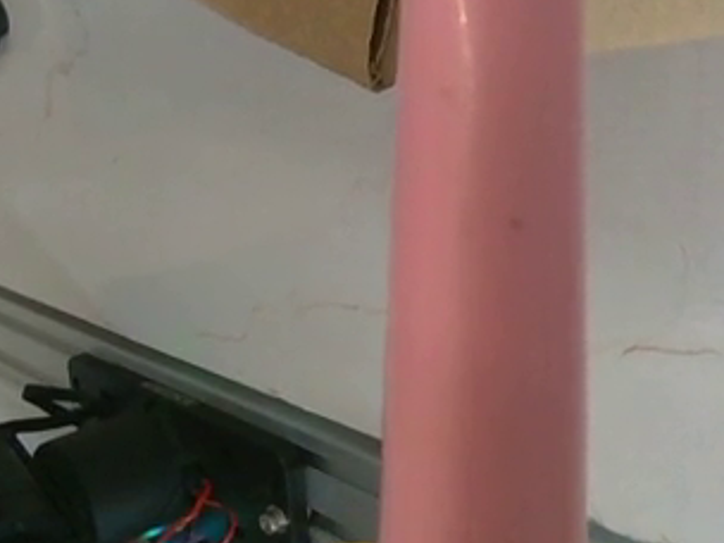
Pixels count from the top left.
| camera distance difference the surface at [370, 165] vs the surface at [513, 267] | 28 centimeters. |
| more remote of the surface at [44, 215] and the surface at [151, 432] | The surface at [44, 215]. |
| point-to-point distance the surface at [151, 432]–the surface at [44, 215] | 16 centimeters. |
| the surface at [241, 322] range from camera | 43 centimeters. |
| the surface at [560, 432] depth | 6 centimeters. |
